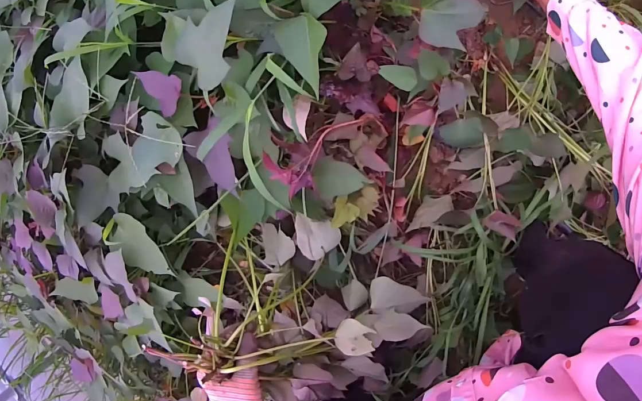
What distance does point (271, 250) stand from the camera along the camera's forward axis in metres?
0.616

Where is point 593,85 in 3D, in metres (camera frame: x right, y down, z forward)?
(0.273, -0.110, 0.265)

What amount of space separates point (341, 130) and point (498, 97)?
0.927ft

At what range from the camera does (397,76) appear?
1.250ft

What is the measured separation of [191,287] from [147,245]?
0.321 feet

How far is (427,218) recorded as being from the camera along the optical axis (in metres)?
0.556

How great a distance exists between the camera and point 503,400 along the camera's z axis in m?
0.152

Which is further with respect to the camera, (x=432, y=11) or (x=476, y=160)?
(x=476, y=160)

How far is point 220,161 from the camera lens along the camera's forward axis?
397 mm

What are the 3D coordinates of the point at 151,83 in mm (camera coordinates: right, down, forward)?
(-211, -133, 378)

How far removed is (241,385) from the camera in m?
0.333

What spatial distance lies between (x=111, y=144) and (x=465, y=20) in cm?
47.3

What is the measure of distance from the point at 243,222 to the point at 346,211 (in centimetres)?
13.8

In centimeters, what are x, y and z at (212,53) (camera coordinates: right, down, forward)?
(-11.8, -14.7, 33.5)

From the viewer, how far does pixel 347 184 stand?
1.437 feet

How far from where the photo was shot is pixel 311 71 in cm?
37.2

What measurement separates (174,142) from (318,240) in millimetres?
252

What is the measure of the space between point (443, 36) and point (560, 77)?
0.960 feet

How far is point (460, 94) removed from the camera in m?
0.354
